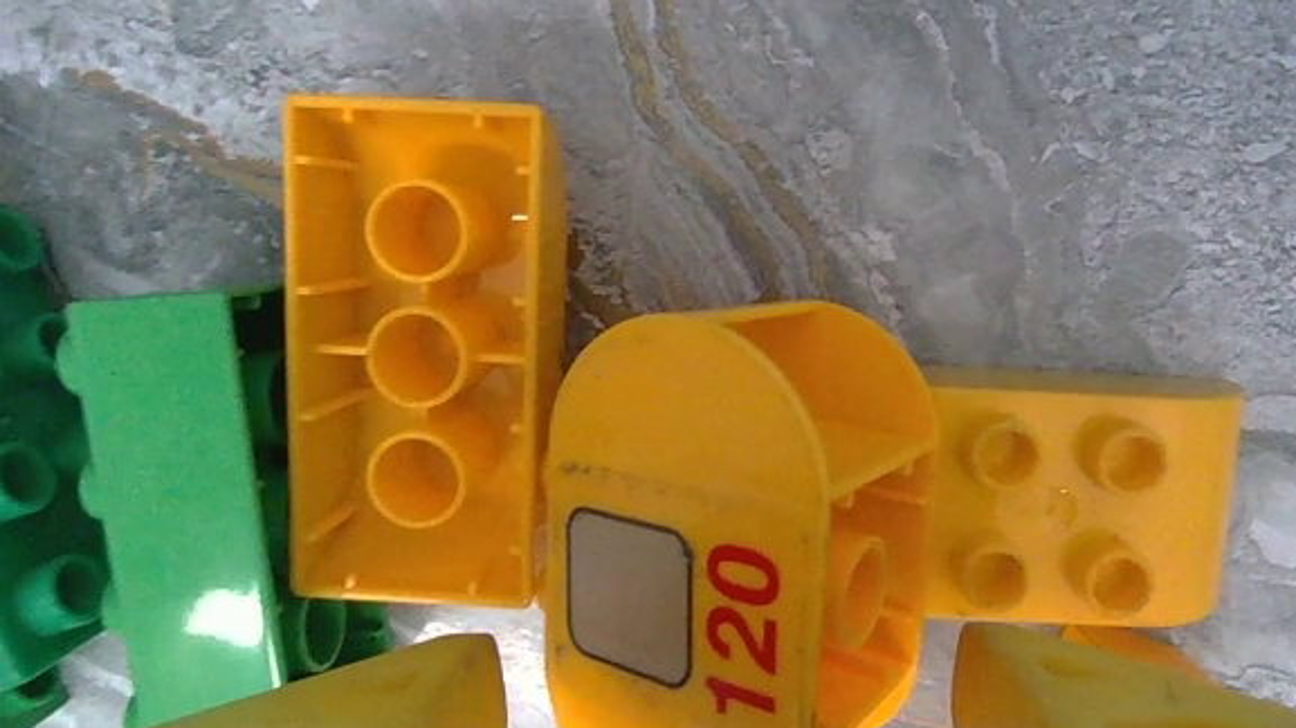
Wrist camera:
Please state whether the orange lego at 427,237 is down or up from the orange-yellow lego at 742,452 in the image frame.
up
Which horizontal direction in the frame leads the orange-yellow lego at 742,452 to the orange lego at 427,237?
left
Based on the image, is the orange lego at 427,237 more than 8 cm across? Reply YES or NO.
NO.
